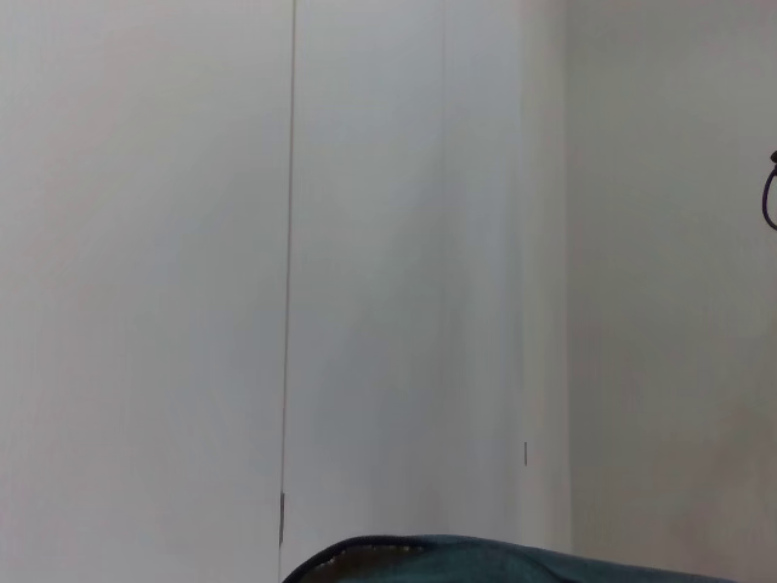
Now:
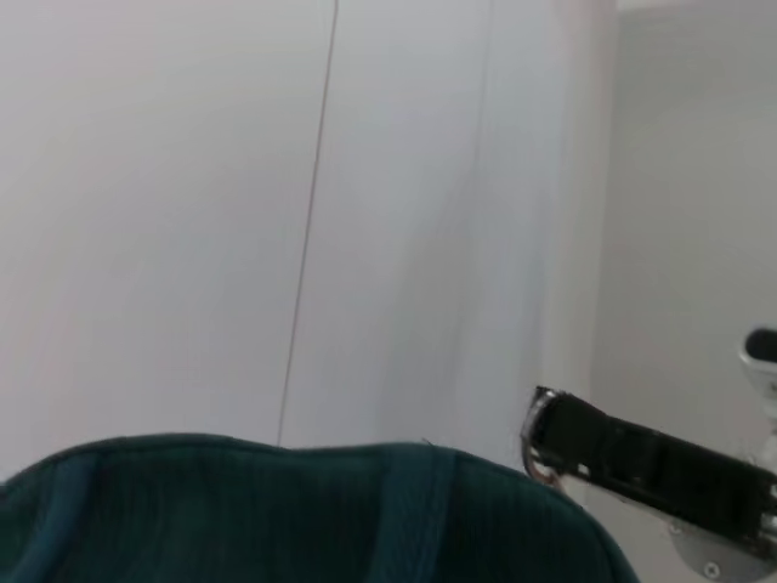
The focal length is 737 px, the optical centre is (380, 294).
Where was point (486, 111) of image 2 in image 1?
[446, 91]
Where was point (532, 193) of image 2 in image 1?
[497, 168]
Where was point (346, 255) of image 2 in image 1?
[328, 262]
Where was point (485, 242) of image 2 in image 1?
[458, 225]
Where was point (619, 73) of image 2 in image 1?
[565, 33]
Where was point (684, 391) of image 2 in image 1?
[659, 346]
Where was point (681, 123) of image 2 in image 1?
[632, 79]
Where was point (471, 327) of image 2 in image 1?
[454, 313]
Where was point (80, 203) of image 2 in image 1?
[55, 255]
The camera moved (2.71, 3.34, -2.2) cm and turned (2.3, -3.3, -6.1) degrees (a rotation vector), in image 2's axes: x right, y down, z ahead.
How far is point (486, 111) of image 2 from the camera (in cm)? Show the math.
In image 1: (446, 91)
Lens distortion: small
Without the rotation = (446, 91) rotated by (-2.3, 3.3, 6.1) degrees = (508, 131)
Parallax in x = 508 - 486 = 22 px
Pixels from centre = 508 - 380 = 128 px
Depth = (focal length · move right - pixels from centre · move ahead) / parallax = (737 · 2.71 - 128 · (-2.2)) / 22 = (1997.27 - (-281.6)) / 22 = 2278.87 / 22 = 103.6 cm
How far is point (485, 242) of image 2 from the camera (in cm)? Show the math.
In image 1: (458, 225)
Lens distortion: small
Without the rotation = (458, 225) rotated by (-2.3, 3.3, 6.1) degrees = (506, 265)
Parallax in y = 265 - 242 = 23 px
Pixels from centre = 265 - 294 = -29 px
Depth = (focal length · move down - pixels from centre · move ahead) / parallax = (737 · 3.34 - (-29) · (-2.2)) / 23 = (2461.58 - 63.8) / 23 = 2397.78 / 23 = 104.3 cm
